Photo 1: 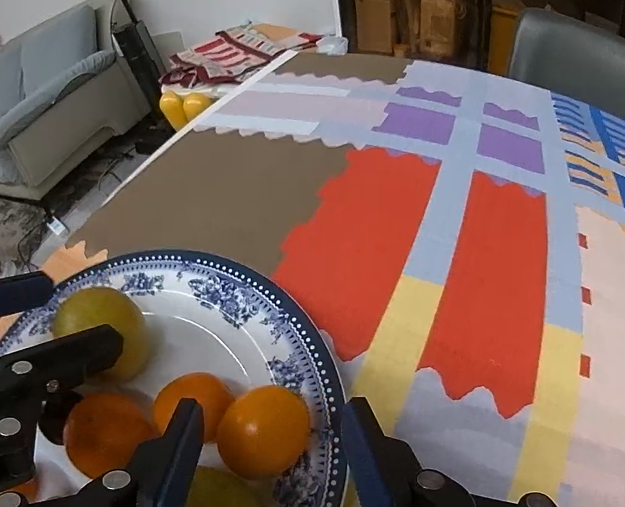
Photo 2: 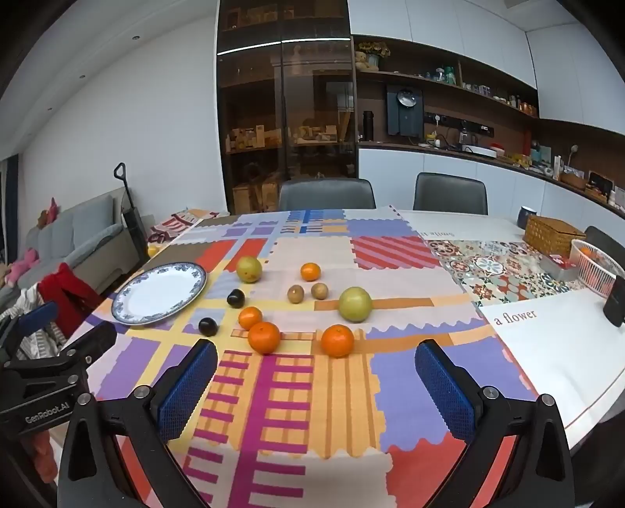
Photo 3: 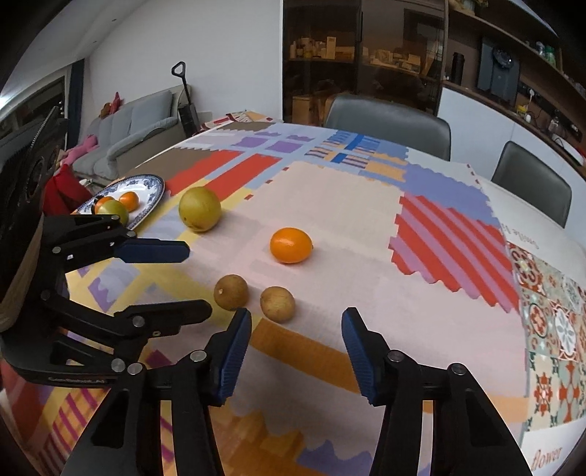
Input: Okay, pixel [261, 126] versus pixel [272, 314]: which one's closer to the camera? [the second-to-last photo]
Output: Pixel [272, 314]
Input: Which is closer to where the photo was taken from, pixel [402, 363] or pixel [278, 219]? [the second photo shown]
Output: Pixel [402, 363]
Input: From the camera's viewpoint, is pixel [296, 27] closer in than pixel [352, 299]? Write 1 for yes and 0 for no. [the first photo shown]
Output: 0
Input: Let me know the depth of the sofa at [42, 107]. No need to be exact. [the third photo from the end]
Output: Roughly 122cm
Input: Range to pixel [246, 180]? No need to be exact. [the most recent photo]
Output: Roughly 32cm
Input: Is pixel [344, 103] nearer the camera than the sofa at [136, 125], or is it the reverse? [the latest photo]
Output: Pixel [344, 103]
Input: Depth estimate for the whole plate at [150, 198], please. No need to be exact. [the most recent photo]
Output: Roughly 28cm
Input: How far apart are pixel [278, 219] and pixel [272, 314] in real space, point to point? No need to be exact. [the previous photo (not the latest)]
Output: Roughly 47cm
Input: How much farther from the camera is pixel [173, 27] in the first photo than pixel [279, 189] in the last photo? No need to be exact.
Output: 120cm
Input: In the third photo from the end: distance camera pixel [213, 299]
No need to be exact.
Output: Roughly 19cm
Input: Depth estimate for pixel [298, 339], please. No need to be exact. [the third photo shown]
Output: Roughly 16cm
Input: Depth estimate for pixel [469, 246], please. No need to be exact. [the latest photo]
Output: Roughly 23cm
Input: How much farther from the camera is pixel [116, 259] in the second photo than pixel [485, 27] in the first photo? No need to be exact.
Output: 74cm
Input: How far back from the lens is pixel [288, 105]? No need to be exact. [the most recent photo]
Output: Roughly 112cm
